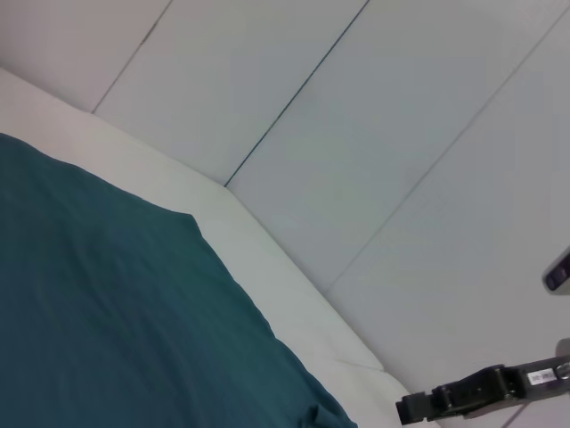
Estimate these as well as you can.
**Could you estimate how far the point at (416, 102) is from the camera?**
1025 mm

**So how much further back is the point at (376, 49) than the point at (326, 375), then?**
407 mm

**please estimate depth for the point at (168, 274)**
603 mm

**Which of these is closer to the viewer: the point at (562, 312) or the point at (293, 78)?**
the point at (562, 312)

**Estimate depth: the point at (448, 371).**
877 mm

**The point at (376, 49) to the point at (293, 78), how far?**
180 mm

